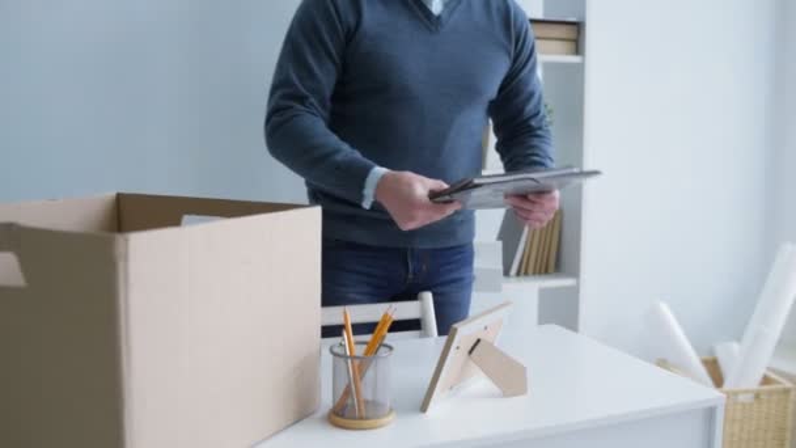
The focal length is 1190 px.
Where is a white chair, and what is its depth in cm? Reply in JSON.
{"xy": [379, 309], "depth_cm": 249.5}
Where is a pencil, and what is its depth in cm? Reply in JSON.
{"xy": [352, 362], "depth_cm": 189.0}
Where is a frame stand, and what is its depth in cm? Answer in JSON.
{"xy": [500, 368], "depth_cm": 202.2}
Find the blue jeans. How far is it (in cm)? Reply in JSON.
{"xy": [397, 279], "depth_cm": 267.3}
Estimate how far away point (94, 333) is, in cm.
163.0
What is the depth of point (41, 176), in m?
3.114
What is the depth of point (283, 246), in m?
1.853
